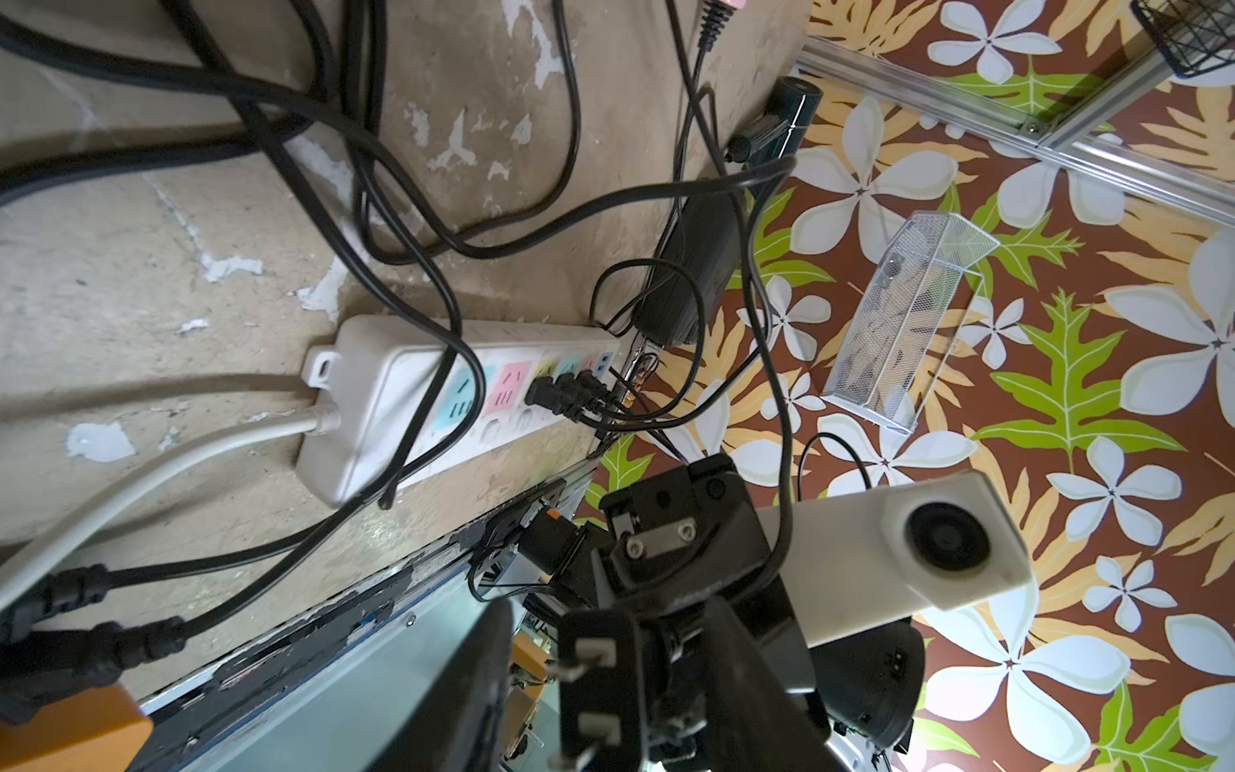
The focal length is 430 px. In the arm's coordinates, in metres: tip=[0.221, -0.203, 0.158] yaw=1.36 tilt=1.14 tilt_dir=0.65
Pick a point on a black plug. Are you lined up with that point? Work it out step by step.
Black plug: at (594, 681)
Spot straight below the gripper: (614, 623)
Offset right in the picture ≈ -0.011 m
Offset up in the picture ≈ 0.002 m
Picture right, in the arm's axes = (cos(yaw), sin(yaw)) = (cos(1.36), sin(1.36)) = (0.209, 0.978)
Picture up, in the arm's axes = (-sin(yaw), cos(yaw)) = (-0.978, 0.209)
Move = offset right × picture right + offset up × picture up = -0.011 × (0.209, 0.978) + 0.002 × (-0.978, 0.209) = (-0.004, -0.010) m
Target = tip + move = (0.221, -0.203) + (-0.004, -0.010) = (0.217, -0.213) m
Distance to move = √((-0.004)² + (-0.010)²) = 0.011 m
Lined up (within 0.02 m)? 0.011 < 0.02, so yes
